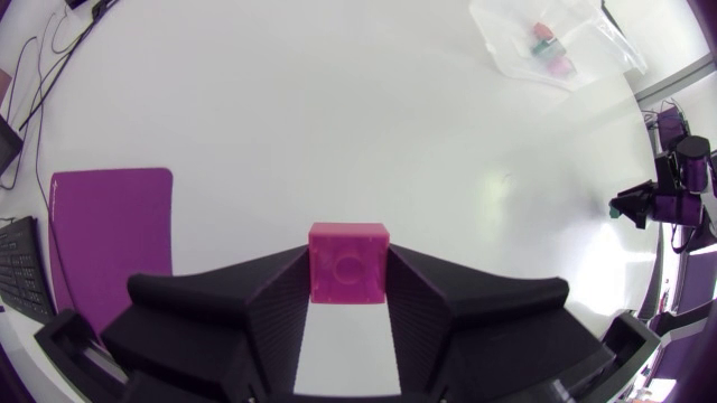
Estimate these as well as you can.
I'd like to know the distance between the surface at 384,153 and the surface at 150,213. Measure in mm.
231 mm
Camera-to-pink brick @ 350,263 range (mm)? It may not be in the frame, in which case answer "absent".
99 mm
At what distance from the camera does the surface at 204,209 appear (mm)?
198 mm
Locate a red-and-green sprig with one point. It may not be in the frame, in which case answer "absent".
absent
